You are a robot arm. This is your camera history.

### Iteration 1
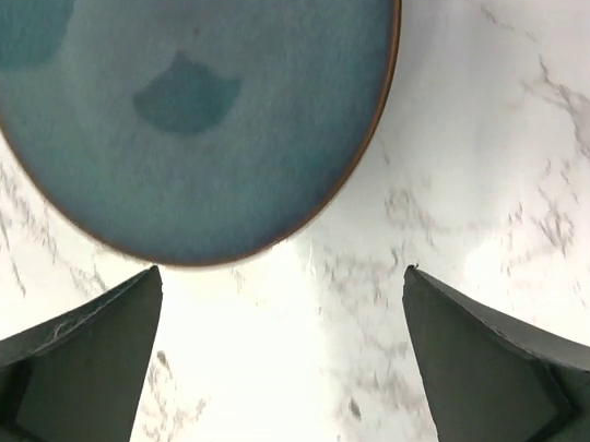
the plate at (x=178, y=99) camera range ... 8 inches
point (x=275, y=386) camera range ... 10 inches

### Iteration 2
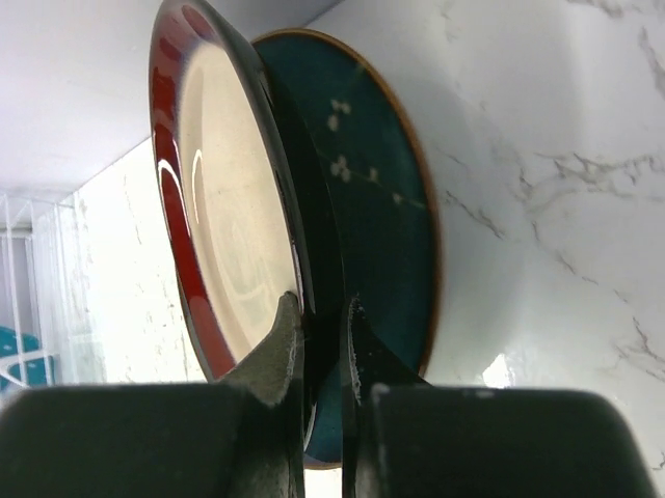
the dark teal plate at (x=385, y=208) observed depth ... 6 inches

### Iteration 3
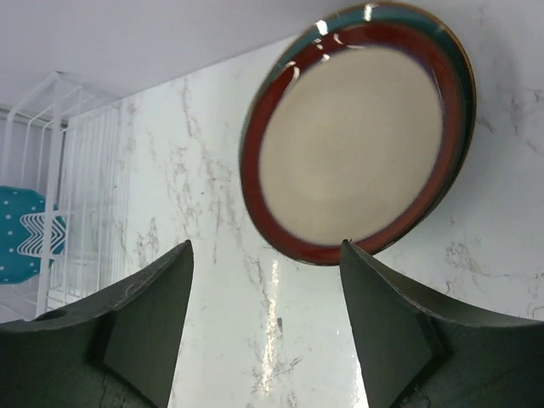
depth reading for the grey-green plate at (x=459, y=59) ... 9 inches
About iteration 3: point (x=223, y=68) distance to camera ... 18 inches
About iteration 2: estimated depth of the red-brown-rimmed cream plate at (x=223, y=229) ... 9 inches

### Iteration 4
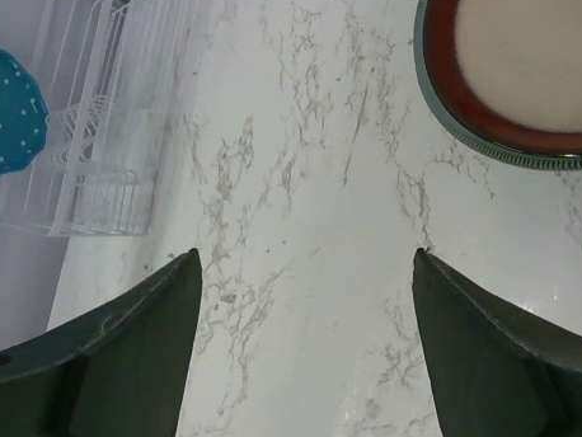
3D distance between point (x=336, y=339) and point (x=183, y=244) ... 10 inches

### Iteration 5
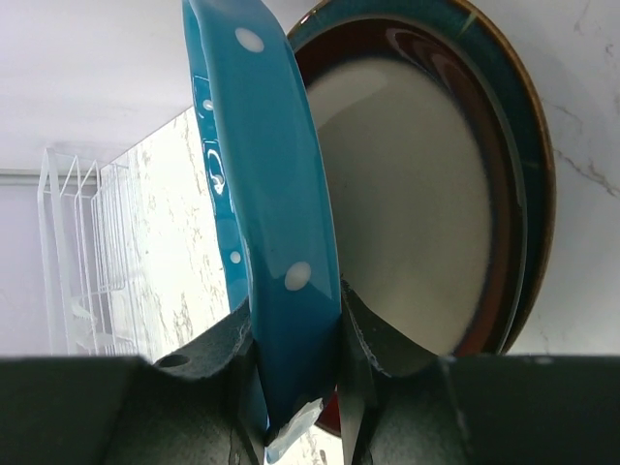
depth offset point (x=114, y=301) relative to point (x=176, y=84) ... 17 inches

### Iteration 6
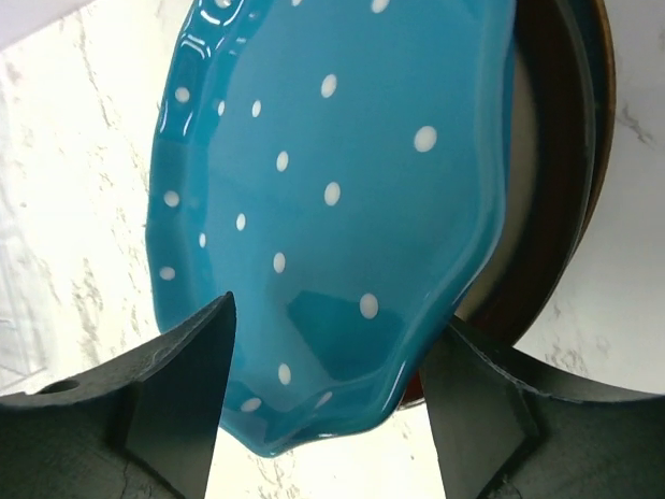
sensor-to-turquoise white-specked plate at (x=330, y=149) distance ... 6 inches
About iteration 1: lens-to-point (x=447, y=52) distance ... 7 inches
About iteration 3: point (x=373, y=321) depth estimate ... 4 inches
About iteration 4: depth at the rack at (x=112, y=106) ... 31 inches
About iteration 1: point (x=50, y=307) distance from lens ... 12 inches
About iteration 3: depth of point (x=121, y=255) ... 23 inches
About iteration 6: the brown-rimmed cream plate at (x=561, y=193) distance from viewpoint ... 5 inches
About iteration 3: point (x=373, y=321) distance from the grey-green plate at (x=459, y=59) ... 8 inches
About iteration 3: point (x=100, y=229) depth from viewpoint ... 25 inches
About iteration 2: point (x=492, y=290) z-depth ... 7 inches
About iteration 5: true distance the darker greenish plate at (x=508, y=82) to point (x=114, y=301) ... 33 inches
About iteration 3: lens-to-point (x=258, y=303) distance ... 15 inches
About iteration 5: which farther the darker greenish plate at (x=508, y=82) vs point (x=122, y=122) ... point (x=122, y=122)
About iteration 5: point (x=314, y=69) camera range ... 8 inches
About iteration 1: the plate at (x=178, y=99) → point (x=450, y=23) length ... 5 inches
